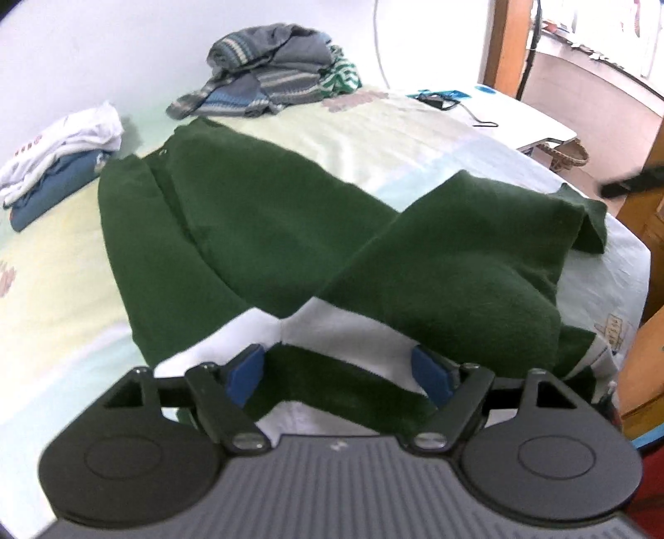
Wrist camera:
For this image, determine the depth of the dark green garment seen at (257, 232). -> 20.5 centimeters.
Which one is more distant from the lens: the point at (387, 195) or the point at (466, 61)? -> The point at (466, 61).
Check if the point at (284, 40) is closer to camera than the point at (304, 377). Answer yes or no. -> No.
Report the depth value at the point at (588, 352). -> 13.5 centimeters.
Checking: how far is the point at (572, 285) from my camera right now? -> 20.5 centimeters.
